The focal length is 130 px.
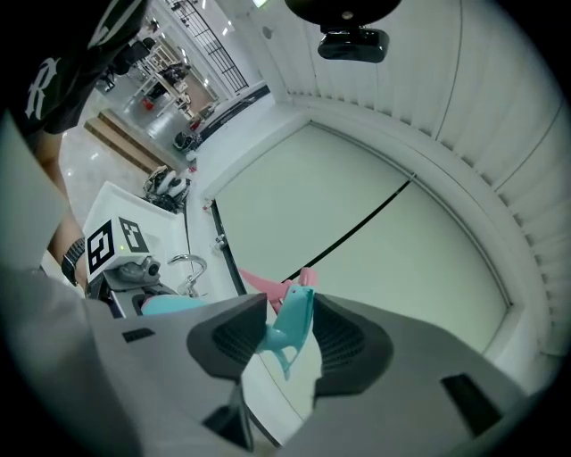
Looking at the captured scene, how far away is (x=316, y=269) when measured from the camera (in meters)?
1.109

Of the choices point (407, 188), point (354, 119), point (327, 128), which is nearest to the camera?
point (407, 188)

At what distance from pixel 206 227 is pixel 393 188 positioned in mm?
2330

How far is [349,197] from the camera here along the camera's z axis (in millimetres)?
1239

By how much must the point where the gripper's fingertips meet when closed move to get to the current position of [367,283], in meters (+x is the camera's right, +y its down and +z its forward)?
(0.610, 0.354, 0.804)

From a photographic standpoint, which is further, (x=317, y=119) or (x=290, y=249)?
(x=317, y=119)

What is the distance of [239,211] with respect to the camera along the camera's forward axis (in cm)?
179.0

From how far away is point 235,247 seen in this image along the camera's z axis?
1.575 m

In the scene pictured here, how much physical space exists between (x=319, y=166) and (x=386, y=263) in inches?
50.75

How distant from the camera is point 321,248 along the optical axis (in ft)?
3.821

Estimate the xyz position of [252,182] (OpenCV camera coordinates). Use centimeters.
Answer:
(-53.9, -72.3, 192.5)

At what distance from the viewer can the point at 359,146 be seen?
1435 mm

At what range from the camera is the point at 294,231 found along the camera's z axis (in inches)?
52.55

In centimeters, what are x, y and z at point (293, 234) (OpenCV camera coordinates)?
(5.2, 3.8, 132.7)

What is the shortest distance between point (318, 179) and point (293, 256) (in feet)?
2.978

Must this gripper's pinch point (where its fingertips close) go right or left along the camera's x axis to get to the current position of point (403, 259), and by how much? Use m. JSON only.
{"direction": "right", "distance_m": 0.912}

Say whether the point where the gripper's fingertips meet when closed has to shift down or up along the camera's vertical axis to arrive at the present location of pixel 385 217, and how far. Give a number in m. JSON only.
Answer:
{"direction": "up", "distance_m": 0.169}

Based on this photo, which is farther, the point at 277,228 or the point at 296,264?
the point at 277,228

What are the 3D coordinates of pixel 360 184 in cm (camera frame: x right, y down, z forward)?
(73.9, -47.4, 124.3)

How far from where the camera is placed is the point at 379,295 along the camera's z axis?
0.840 metres

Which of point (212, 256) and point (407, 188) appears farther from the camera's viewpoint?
point (212, 256)

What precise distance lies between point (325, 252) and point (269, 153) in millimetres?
1888

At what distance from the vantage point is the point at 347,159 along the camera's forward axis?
1.428m

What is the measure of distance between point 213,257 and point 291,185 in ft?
4.218

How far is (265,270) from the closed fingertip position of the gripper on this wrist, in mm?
1262

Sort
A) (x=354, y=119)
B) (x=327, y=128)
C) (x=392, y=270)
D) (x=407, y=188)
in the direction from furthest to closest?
1. (x=327, y=128)
2. (x=354, y=119)
3. (x=407, y=188)
4. (x=392, y=270)

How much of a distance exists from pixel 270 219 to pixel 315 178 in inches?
27.92
